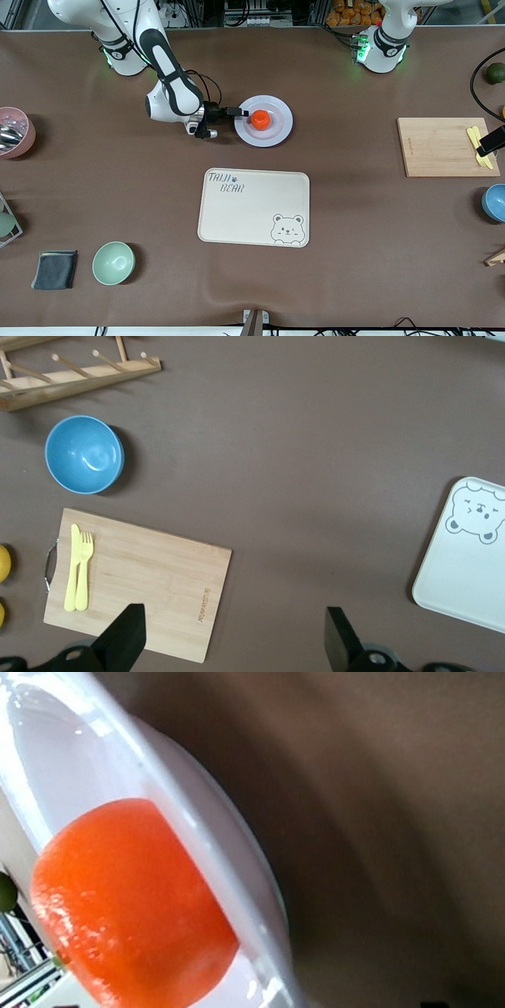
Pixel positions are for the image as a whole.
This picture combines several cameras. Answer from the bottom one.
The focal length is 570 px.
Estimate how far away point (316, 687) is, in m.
0.120
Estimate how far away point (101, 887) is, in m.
0.168
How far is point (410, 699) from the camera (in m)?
0.102
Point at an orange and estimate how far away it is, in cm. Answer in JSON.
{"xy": [133, 907], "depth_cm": 16.7}
